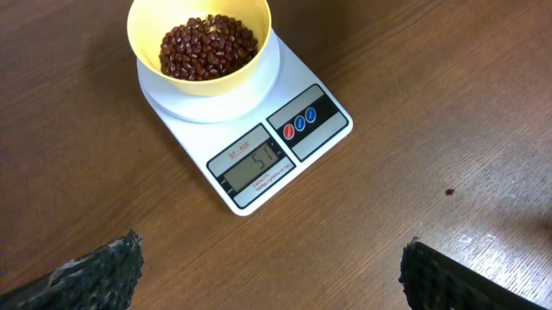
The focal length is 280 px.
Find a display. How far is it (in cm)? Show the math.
Location: (261, 158)
Edges: (230, 183), (272, 151)
Span in pixels = √((272 - 230)² + (183 - 151)²) = 53 px
Actual span ≈ 5.1 cm
Distance from the camera = focal length × actual span / span in pixels = 280 × 5.1 / 53 = 26.9 cm
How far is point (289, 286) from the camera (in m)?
0.257
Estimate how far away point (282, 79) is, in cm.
29.1
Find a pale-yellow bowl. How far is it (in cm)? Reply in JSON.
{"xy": [156, 15], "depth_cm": 25.6}
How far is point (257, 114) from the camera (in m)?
0.279
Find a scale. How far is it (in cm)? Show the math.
Location: (254, 133)
Edges: (183, 146), (295, 56)
Span in pixels = √((295 - 183)² + (146 - 56)²) = 144 px
Actual span ≈ 15.0 cm
Distance from the camera = focal length × actual span / span in pixels = 280 × 15.0 / 144 = 29.2 cm
